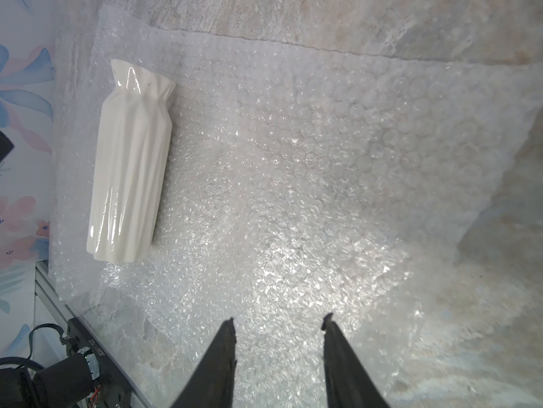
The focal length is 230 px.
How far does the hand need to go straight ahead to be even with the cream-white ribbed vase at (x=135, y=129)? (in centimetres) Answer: 16.6
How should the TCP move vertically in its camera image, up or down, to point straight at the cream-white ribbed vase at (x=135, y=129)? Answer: up
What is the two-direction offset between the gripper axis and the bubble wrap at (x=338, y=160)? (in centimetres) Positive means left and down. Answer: [-3.4, -4.0]
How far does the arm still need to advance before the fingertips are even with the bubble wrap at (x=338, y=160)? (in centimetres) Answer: 10.2
